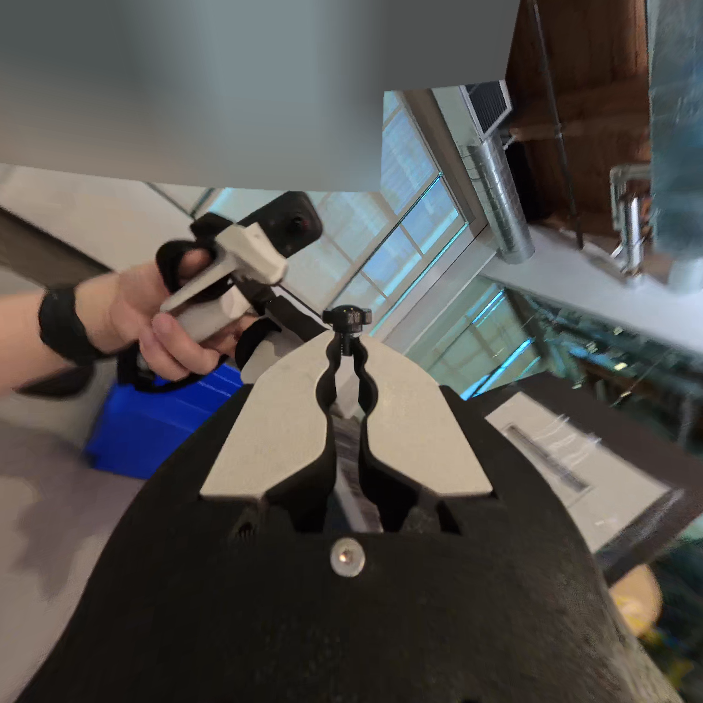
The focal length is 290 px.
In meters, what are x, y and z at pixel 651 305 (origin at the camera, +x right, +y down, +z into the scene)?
(2.357, -0.364, 2.320)

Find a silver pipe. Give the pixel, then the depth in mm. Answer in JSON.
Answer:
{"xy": [494, 197], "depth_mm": 2722}

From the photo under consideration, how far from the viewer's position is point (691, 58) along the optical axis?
1.202 metres

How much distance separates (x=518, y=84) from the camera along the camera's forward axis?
8.251 feet

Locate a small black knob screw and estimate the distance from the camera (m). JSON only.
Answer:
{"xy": [347, 317], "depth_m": 0.127}

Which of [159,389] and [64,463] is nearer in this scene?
[159,389]

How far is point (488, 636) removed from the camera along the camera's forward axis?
0.137 ft

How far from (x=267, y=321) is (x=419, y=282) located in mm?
3705

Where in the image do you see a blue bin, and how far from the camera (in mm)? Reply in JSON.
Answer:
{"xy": [152, 426], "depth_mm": 337}

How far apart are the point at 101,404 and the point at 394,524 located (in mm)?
454

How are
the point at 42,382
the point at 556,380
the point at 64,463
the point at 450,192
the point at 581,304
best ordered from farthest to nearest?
the point at 450,192 → the point at 581,304 → the point at 556,380 → the point at 42,382 → the point at 64,463

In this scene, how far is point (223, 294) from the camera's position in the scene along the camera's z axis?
0.199 meters

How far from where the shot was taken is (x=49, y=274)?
5.947 feet

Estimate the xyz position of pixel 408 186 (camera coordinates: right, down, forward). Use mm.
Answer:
(607, -1744, 3125)

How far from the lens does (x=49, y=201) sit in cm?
199.9

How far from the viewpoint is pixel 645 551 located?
0.324 metres

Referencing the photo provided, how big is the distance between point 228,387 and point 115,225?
2448 millimetres

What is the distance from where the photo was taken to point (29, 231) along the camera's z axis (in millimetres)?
2013

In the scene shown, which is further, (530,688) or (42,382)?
(42,382)

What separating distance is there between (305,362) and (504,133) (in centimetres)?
349.5
